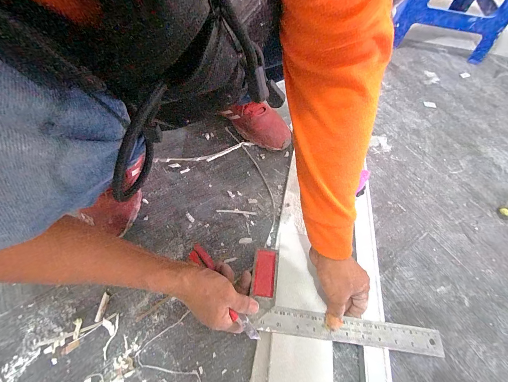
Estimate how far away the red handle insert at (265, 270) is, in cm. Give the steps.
Endpoints: (266, 249), (262, 297)
True size ≈ 8.0 cm
Size in pixels = √((266 − 262)² + (297 − 249)²) = 48 px
Focal length ≈ 240 px
Depth = focal length × true size / size in pixels = 240 × 8.0 / 48 = 40.0 cm
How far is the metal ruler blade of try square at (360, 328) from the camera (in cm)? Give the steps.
Endpoints: (259, 318), (443, 345)
True size ≈ 28.5 cm
Size in pixels = √((443 − 259)² + (345 − 318)²) = 186 px
Depth = focal length × true size / size in pixels = 240 × 28.5 / 186 = 36.8 cm
